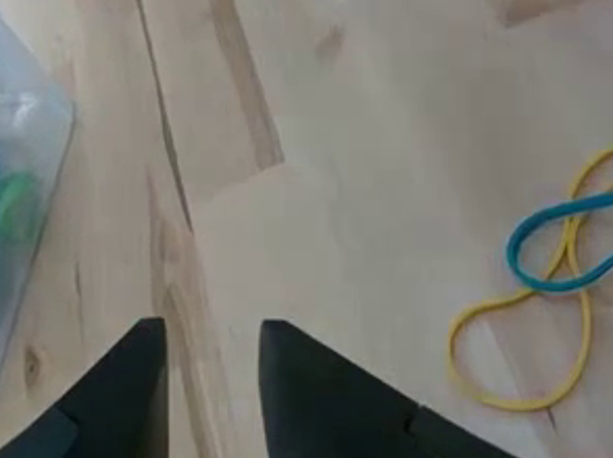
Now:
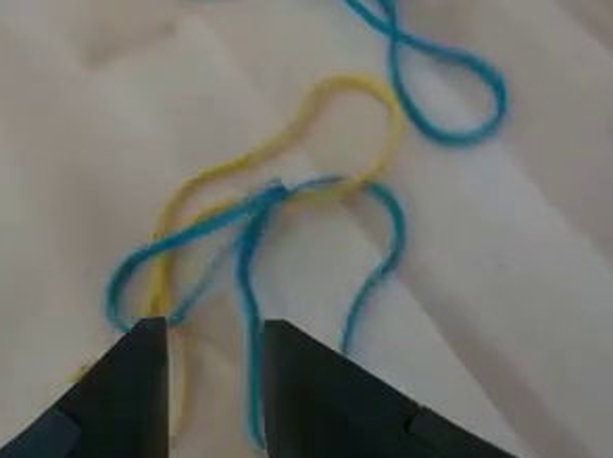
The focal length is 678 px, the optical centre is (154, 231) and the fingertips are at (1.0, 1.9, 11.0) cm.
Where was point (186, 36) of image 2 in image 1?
out of view
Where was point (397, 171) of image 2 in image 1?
out of view
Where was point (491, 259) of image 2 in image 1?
out of view
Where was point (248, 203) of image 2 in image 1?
out of view
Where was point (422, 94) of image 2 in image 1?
out of view
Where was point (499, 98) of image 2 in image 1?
out of view
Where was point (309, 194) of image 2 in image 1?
out of view
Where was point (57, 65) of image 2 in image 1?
[470, 22]
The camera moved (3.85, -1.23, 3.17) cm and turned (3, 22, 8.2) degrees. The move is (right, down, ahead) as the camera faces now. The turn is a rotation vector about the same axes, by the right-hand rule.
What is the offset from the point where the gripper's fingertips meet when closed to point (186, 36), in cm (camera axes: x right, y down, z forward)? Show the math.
Match in image 1: out of view, so can't triangulate
Estimated depth ~ 23.0 cm
Right of the camera = (x - centre x) * depth / focal length = (186 - 154) * 23.0 / 678 = 1.1 cm
Down from the camera = (y - centre y) * depth / focal length = (36 - 231) * 23.0 / 678 = -6.6 cm
Offset = (right, down, depth) - fingertips = (1.1, -6.6, 23.0) - (1.0, 1.9, 11.0) = (0.1, -8.5, 12.0) cm
Is that point where the fingertips would close? no
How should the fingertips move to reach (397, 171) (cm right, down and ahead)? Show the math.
Match in image 1: out of view, so can't triangulate
Estimated depth ~ 19.6 cm
Right of the camera = (x - centre x) * depth / focal length = (397 - 154) * 19.6 / 678 = 7.0 cm
Down from the camera = (y - centre y) * depth / focal length = (171 - 231) * 19.6 / 678 = -1.7 cm
Offset = (right, down, depth) - fingertips = (7.0, -1.7, 19.6) - (1.0, 1.9, 11.0) = (6.0, -3.6, 8.6) cm
Is that point where the fingertips would close? no
